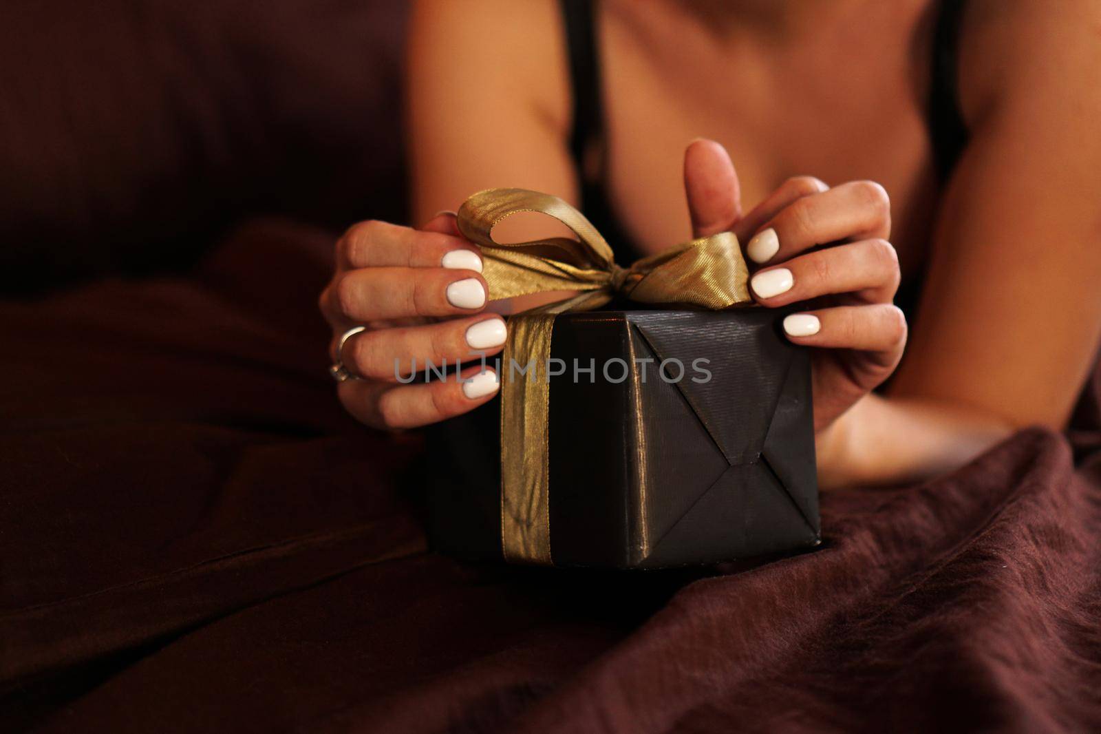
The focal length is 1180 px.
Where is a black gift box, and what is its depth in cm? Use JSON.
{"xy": [649, 444], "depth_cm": 41.0}
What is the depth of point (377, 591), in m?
0.432
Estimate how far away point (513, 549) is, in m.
0.435
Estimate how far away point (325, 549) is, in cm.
45.8
